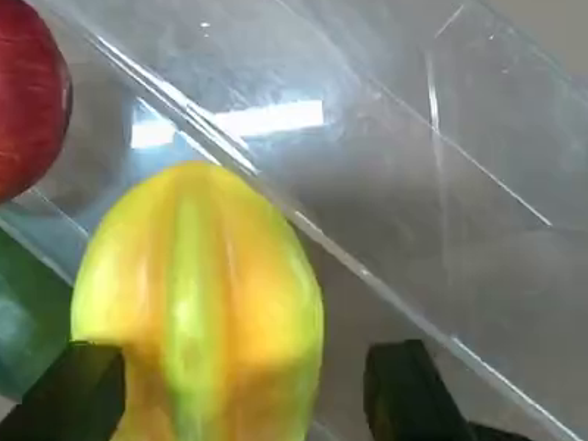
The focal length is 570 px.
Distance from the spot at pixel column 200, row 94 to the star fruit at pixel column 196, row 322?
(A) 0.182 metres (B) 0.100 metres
A
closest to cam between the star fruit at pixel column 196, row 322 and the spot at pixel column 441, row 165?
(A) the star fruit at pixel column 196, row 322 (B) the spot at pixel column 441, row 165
A
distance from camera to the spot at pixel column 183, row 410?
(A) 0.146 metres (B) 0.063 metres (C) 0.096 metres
A
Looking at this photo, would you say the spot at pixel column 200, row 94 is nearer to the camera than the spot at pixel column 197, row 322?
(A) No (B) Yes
A
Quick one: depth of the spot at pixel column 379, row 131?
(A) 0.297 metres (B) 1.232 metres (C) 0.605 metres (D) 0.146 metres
A
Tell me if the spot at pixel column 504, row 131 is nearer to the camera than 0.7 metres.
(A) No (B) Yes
B
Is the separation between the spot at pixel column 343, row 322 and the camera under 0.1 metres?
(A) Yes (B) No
B
